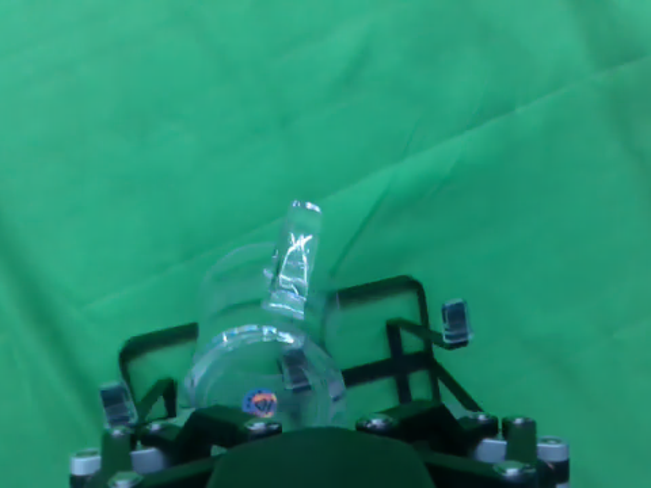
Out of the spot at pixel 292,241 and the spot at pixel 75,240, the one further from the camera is the spot at pixel 75,240.
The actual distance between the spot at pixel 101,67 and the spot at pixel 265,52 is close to 10 cm.
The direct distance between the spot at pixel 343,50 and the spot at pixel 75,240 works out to 20 cm.
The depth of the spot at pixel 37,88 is 35 cm.
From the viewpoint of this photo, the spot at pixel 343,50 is 38 cm away.
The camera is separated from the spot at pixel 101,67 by 36 cm.
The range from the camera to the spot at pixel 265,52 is 37 cm.
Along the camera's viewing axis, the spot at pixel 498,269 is 42 cm out.
